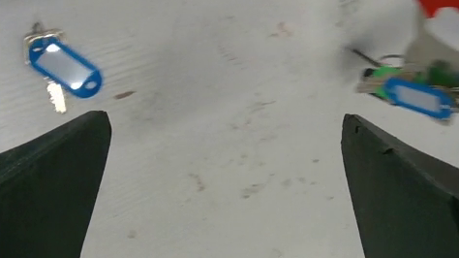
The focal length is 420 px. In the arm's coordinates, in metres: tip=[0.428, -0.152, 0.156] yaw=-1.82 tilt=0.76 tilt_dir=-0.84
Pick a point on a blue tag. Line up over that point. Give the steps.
Blue tag: at (57, 62)
Where the gripper would land: (128, 45)
Error right in the image ≈ -0.044 m
Error up in the image ≈ -0.007 m
Image right, in the arm's axes = (cos(yaw), sin(yaw)) = (cos(-1.82), sin(-1.82)) = (-0.247, -0.969)
Image up, in the arm's axes = (-sin(yaw), cos(yaw)) = (0.969, -0.247)
Move = error right × image right + error up × image up = -0.044 × (-0.247, -0.969) + (-0.007) × (0.969, -0.247) = (0.004, 0.044) m
New position = tip + move = (0.428, -0.152) + (0.004, 0.044) = (0.432, -0.108) m
Distance to move = √(0.004² + 0.044²) = 0.044 m
Lined up already (within 0.02 m)? 0.044 ≥ 0.02, so no
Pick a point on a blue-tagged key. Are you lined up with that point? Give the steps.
Blue-tagged key: at (413, 96)
Where the gripper would land: (128, 45)
Error right in the image ≈ 0.143 m
Error up in the image ≈ -0.024 m
Image right, in the arm's axes = (cos(yaw), sin(yaw)) = (cos(-1.82), sin(-1.82)) = (-0.247, -0.969)
Image up, in the arm's axes = (-sin(yaw), cos(yaw)) = (0.969, -0.247)
Move = error right × image right + error up × image up = 0.143 × (-0.247, -0.969) + (-0.024) × (0.969, -0.247) = (-0.059, -0.133) m
New position = tip + move = (0.428, -0.152) + (-0.059, -0.133) = (0.369, -0.285) m
Distance to move = √((-0.059)² + (-0.133)²) = 0.145 m
Lined up (within 0.02 m)? 0.145 ≥ 0.02, so no
